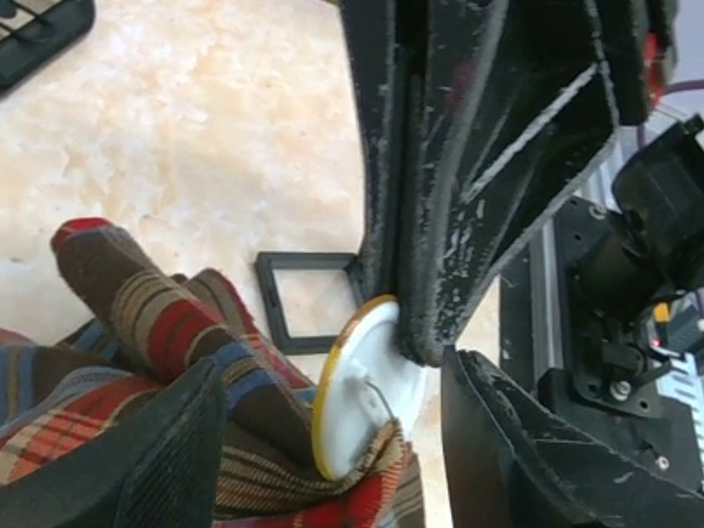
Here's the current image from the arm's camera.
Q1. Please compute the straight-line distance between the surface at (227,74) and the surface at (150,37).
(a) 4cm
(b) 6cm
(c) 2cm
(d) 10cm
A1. b

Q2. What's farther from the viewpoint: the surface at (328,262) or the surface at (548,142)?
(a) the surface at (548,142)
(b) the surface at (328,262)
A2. b

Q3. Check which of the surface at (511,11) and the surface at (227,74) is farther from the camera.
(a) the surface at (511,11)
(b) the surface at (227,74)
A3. b

